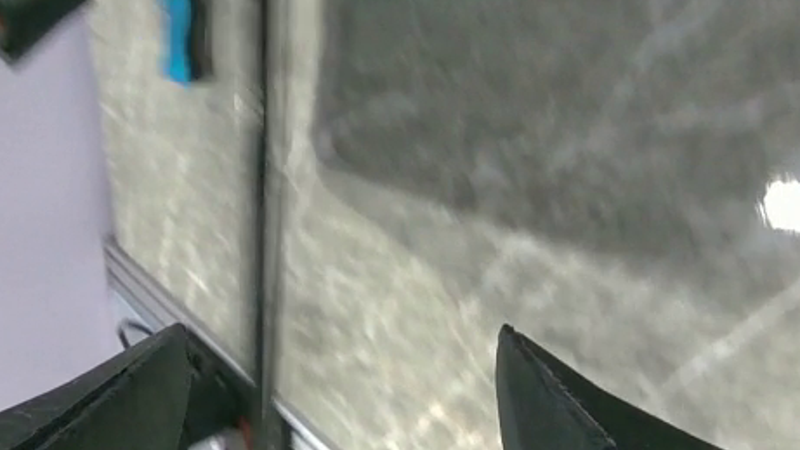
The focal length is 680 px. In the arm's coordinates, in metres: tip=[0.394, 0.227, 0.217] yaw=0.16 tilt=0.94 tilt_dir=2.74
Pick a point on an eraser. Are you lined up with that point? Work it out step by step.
Eraser: at (181, 35)
Where the gripper would land if lowered vertically: (740, 164)
Error right in the picture ≈ -0.401 m
Error up in the picture ≈ 0.017 m
Picture right, in the arm's axes = (cos(yaw), sin(yaw)) = (cos(0.16), sin(0.16)) = (0.987, 0.159)
Picture up, in the arm's axes = (-sin(yaw), cos(yaw)) = (-0.159, 0.987)
Move = error right * picture right + error up * picture up = -0.401 * (0.987, 0.159) + 0.017 * (-0.159, 0.987) = (-0.398, -0.047) m
New position = tip + move = (0.394, 0.227) + (-0.398, -0.047) = (-0.004, 0.180) m
Distance to move = sqrt((-0.398)^2 + (-0.047)^2) = 0.401 m
Lined up (within 0.02 m)? 0.401 >= 0.02, so no
